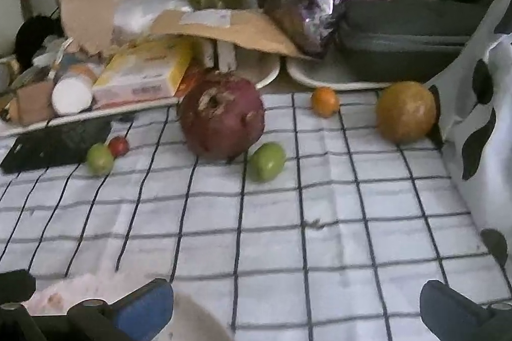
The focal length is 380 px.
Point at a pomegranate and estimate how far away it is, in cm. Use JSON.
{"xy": [222, 110], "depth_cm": 29.0}
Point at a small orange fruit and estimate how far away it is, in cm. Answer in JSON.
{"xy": [407, 110], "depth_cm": 30.9}
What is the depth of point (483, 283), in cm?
22.8
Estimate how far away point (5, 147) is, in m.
0.387
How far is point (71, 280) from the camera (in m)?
0.209
